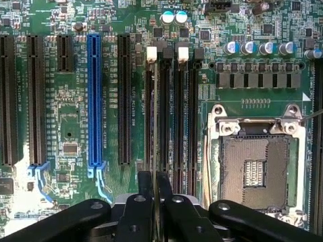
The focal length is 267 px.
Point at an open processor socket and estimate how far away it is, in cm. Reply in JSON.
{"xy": [253, 166], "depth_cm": 19.4}
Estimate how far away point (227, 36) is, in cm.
19.0
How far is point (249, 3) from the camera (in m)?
0.19
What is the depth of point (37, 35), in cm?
17.8
